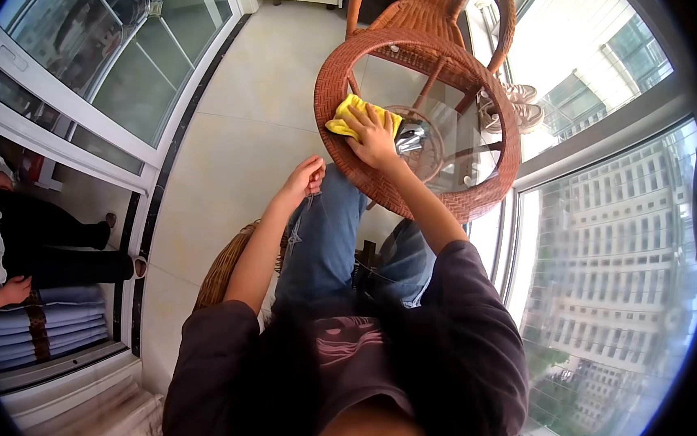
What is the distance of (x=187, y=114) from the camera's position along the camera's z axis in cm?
98.8

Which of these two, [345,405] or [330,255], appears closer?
[345,405]

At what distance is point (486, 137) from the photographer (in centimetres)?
76.3

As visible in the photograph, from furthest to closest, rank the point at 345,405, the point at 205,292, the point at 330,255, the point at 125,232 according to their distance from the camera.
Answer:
the point at 125,232 → the point at 330,255 → the point at 205,292 → the point at 345,405

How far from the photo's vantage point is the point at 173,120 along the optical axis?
0.94m

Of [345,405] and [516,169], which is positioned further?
[516,169]

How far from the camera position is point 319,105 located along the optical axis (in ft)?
1.64

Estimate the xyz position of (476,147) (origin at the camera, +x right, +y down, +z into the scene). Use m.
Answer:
(0.458, -0.242, 0.780)

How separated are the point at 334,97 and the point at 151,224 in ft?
3.40

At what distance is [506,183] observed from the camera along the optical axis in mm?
529

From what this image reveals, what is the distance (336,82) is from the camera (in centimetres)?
51.4

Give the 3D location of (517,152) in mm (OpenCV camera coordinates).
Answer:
(455, -166, 545)

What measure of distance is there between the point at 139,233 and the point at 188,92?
73.9 cm

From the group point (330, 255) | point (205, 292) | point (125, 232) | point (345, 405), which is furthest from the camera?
point (125, 232)

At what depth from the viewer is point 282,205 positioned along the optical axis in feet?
1.40

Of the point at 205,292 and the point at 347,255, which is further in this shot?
the point at 347,255

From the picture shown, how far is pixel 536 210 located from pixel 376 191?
708 mm

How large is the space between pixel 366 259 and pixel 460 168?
51.2cm

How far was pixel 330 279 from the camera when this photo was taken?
520mm

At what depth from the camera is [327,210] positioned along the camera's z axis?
20.09 inches

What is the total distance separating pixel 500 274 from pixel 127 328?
1.61m

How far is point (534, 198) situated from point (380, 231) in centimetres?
76.9

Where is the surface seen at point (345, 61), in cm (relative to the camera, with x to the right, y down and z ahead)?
(-0.1, -37.3, 52.0)
